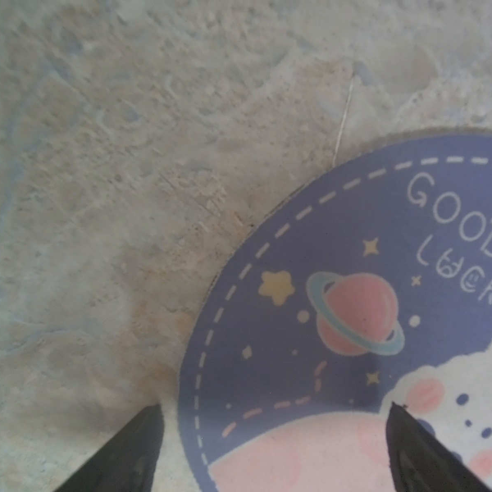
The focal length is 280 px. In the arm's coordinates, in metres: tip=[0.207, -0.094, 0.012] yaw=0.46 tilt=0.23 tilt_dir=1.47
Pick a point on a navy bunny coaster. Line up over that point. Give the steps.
Navy bunny coaster: pixel (432, 285)
Where the gripper would land: (277, 402)
Error right in the picture ≈ 0.051 m
Error up in the picture ≈ 0.040 m
Picture right, in the arm's axes = (cos(yaw), sin(yaw)) = (cos(0.46), sin(0.46)) = (0.896, 0.444)
Picture up, in the arm's axes = (-sin(yaw), cos(yaw)) = (-0.444, 0.896)
Move = error right × picture right + error up × picture up = 0.051 × (0.896, 0.444) + 0.040 × (-0.444, 0.896) = (0.028, 0.058) m
New position = tip + move = (0.207, -0.094) + (0.028, 0.058) = (0.235, -0.036) m
Distance to move = √(0.028² + 0.058²) = 0.064 m
Lined up to begin with (within 0.02 m)? 0.064 ≥ 0.02, so no
